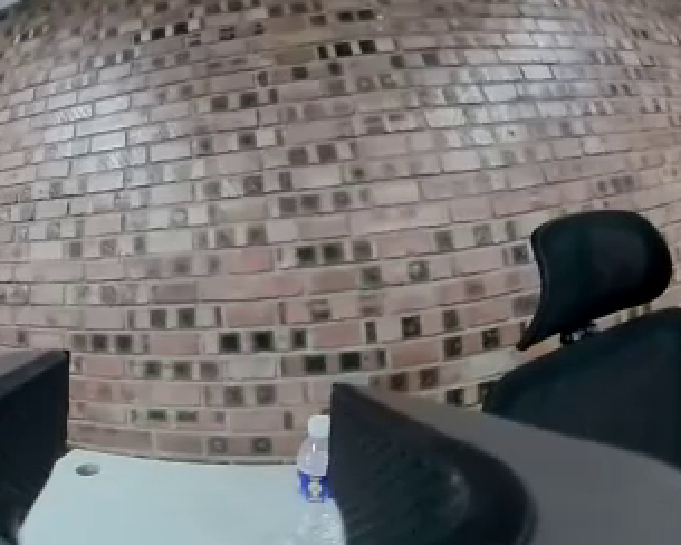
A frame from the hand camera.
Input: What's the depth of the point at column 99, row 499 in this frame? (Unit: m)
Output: It's roughly 0.481 m from the lens.
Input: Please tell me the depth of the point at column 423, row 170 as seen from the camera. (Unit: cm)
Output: 81.3 cm or so.
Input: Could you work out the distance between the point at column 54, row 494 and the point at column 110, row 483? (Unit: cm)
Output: About 11.4 cm.
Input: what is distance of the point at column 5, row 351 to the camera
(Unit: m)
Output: Roughly 0.600 m from the viewpoint.
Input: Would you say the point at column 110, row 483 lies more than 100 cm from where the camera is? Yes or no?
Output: No
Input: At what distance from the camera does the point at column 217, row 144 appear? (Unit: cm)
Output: The depth is 73.0 cm.
